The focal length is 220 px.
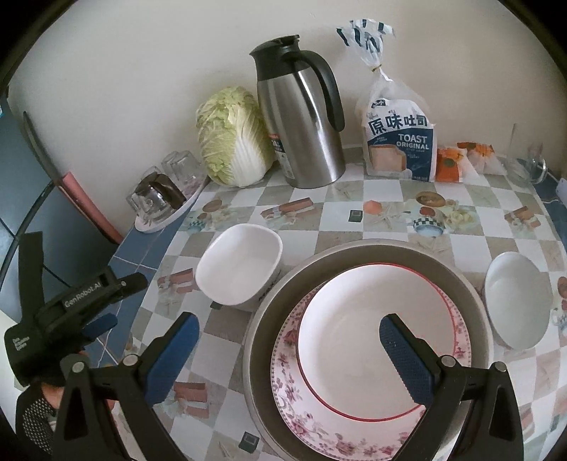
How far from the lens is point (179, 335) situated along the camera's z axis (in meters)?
0.082

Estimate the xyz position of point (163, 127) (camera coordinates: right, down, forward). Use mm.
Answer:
(-383, -377, 515)

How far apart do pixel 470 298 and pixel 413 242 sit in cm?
12.7

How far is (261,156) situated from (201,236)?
0.645 ft

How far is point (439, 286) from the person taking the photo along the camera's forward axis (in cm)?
17.6

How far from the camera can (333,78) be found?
21.5 cm

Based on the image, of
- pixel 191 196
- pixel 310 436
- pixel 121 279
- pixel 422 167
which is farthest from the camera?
pixel 191 196

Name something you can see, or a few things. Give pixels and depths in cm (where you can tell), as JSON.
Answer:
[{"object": "white squarish bowl", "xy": [239, 270], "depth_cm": 32.5}, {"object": "white round bowl", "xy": [516, 301]}, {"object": "napa cabbage", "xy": [232, 138], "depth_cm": 34.1}, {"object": "steel thermos jug", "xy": [305, 117], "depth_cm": 29.6}, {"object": "floral plate", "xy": [298, 411], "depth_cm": 14.9}, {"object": "wide grey metal tray", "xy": [273, 312], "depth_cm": 20.0}]

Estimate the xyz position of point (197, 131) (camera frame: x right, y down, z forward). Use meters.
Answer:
(-0.172, -0.228, 0.349)

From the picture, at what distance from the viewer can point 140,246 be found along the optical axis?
1.556 feet

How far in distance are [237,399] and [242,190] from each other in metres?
0.396

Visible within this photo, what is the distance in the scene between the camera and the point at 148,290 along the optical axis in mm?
366

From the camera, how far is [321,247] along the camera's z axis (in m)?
0.307

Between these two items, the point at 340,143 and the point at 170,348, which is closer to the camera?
the point at 170,348

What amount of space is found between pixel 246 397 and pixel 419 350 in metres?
0.150

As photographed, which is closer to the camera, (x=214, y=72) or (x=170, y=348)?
(x=170, y=348)

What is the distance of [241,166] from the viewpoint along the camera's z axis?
0.389 meters

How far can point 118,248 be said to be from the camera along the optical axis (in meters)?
0.519
